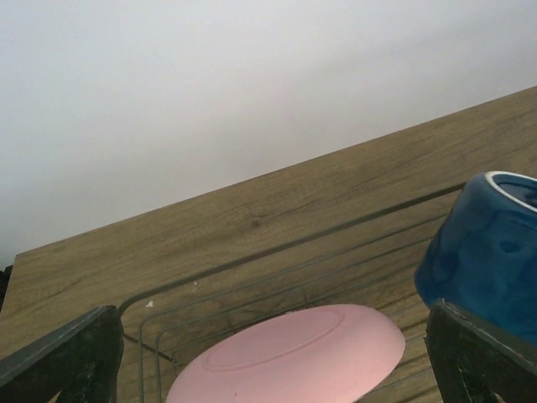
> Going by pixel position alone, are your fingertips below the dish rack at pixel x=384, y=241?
Yes
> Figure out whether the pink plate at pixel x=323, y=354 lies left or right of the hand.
Right
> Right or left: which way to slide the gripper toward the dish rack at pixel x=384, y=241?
Right
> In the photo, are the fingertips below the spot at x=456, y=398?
No
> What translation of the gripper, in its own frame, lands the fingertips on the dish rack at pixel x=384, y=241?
Right by 5.8 inches, then down by 6.1 inches, then forward by 11.9 inches
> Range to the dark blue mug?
Approximately 7.4 inches
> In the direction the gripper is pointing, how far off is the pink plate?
Approximately 2.9 inches
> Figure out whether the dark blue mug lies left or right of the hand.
Right
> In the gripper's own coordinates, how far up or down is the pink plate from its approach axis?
Down by 3.9 inches
